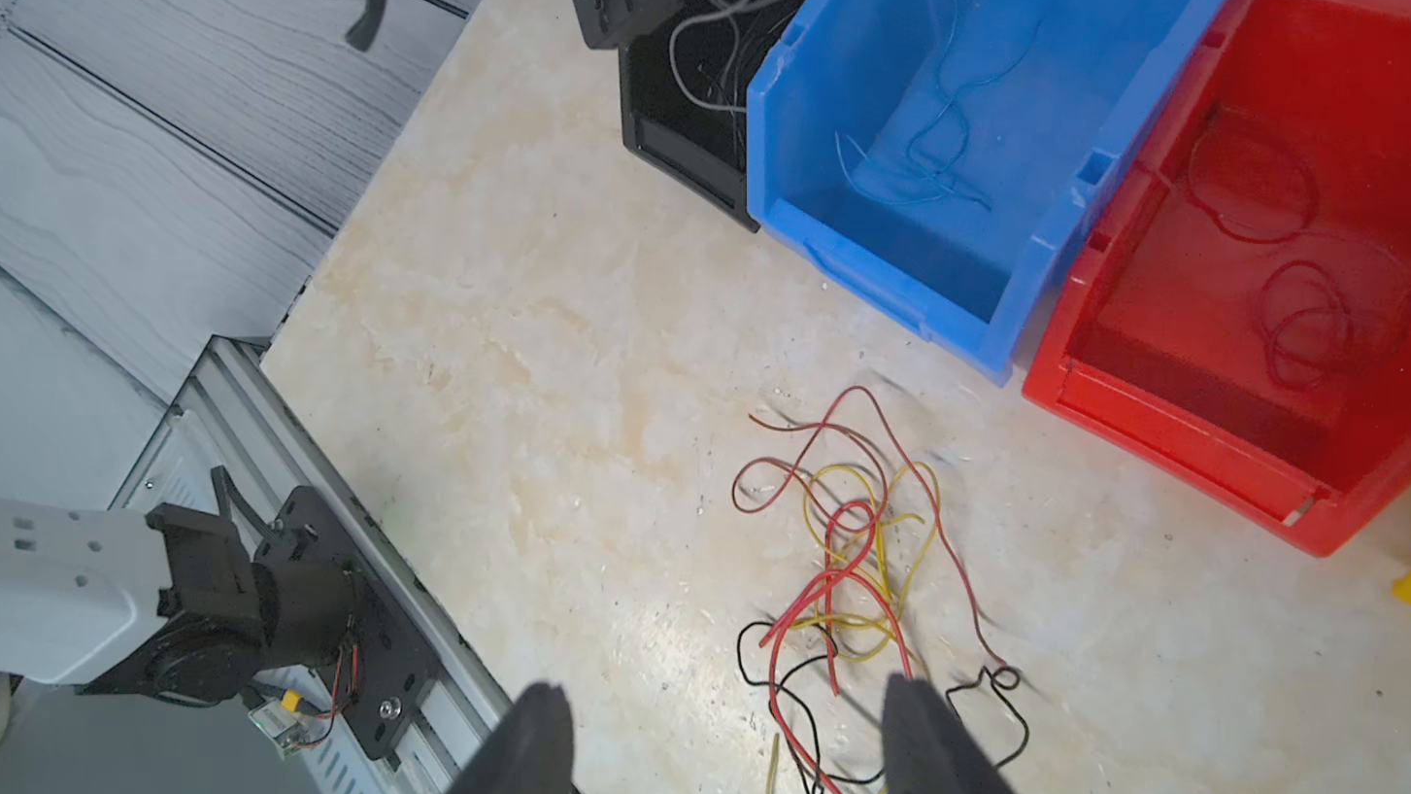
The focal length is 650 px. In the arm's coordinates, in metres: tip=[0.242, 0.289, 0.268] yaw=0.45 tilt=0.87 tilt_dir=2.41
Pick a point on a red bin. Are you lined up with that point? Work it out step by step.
Red bin: at (1172, 427)
Spot straight below the gripper: (946, 599)
Offset right in the picture ≈ 0.098 m
Offset up in the picture ≈ 0.066 m
Picture right, in the arm's axes = (cos(yaw), sin(yaw)) = (cos(0.45), sin(0.45)) = (0.900, 0.435)
Picture up, in the arm's axes = (-sin(yaw), cos(yaw)) = (-0.435, 0.900)
Move = offset right × picture right + offset up × picture up = 0.098 × (0.900, 0.435) + 0.066 × (-0.435, 0.900) = (0.059, 0.102) m
Goal = tip + move = (0.242, 0.289) + (0.059, 0.102) = (0.301, 0.391) m
Distance to move = √(0.059² + 0.102²) = 0.118 m
Lined up (within 0.02 m)? 0.118 ≥ 0.02, so no
